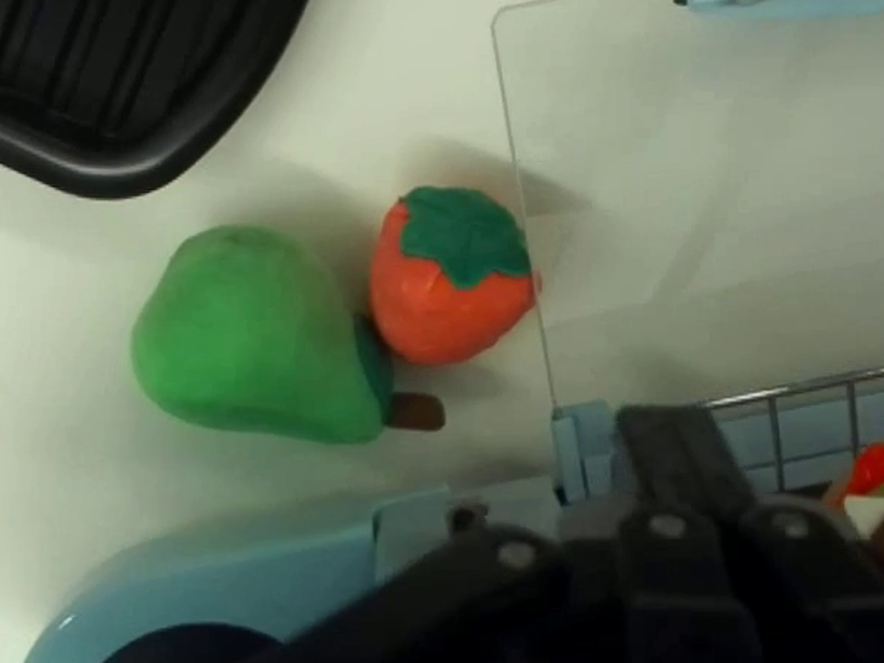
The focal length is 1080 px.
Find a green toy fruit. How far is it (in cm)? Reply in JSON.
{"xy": [261, 358], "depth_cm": 30.3}
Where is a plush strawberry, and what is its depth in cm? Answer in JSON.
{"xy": [451, 274], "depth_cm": 31.0}
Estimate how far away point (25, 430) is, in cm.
36.7
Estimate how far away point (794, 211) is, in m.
0.359
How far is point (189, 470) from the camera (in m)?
0.373
